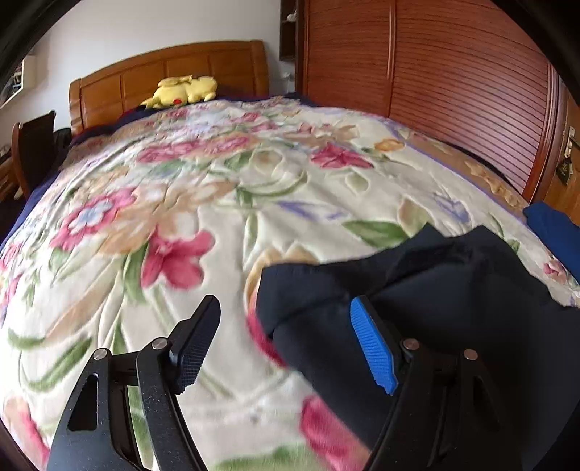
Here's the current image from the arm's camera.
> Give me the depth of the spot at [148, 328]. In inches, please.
6.4 in
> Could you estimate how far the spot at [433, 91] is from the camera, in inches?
21.1 in
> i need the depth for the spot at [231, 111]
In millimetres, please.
929 mm
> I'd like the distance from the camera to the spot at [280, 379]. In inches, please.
5.5 in
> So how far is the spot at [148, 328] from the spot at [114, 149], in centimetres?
80.9 cm
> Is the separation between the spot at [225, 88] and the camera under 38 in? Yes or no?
no
